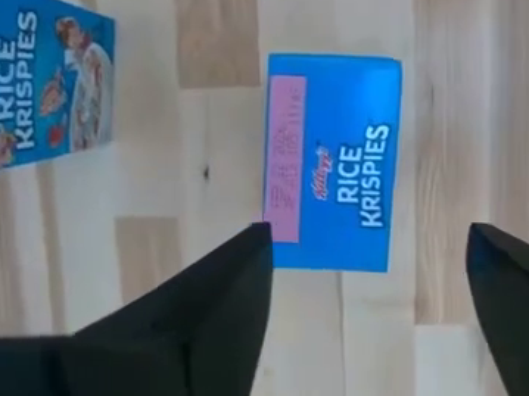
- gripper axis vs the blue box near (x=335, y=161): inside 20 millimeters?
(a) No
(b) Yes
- b
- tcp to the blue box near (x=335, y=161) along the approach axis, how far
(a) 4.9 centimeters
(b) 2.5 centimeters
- a
